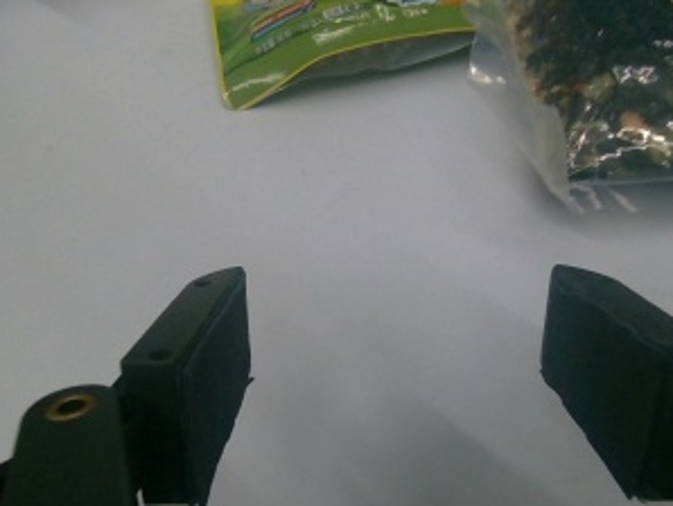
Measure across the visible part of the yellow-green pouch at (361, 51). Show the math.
True size ≈ 11.4 cm
Edge pixels: (215, 51), (450, 51)
Size in pixels = 450 - 215 = 235 px
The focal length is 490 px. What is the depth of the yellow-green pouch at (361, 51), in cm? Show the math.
Distance from the camera = focal length * true size / size in pixels = 490 * 11.4 / 235 = 23.8 cm
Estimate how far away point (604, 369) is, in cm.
7.9
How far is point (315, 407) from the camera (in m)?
0.13
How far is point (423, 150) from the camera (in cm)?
19.6
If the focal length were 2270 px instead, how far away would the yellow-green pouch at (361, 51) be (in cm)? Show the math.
Distance from the camera = focal length * true size / size in pixels = 2270 * 11.4 / 235 = 110.1 cm
